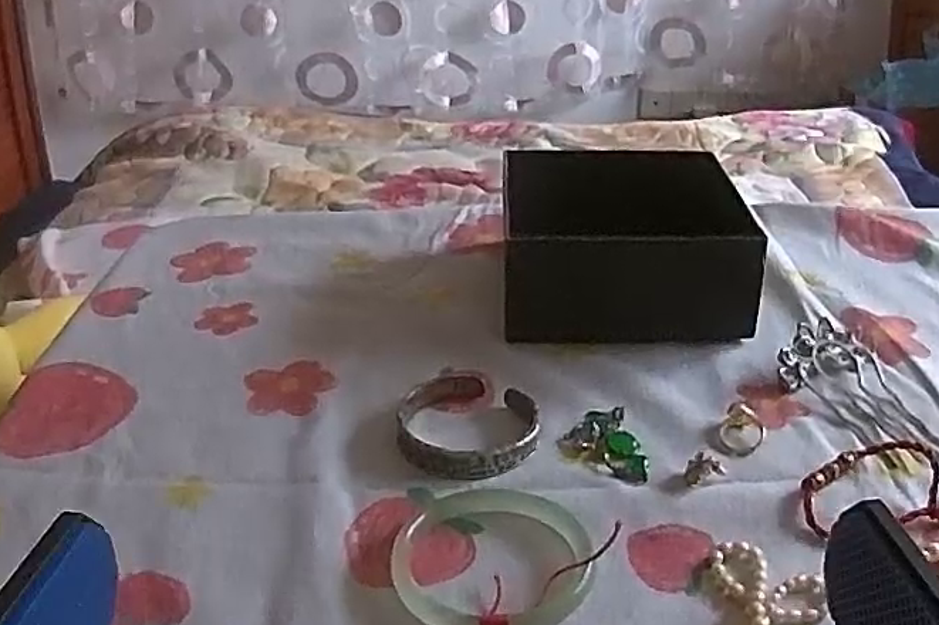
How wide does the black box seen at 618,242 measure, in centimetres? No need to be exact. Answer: 12 centimetres, roughly.
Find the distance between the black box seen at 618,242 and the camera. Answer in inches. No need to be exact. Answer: About 16 inches from the camera.
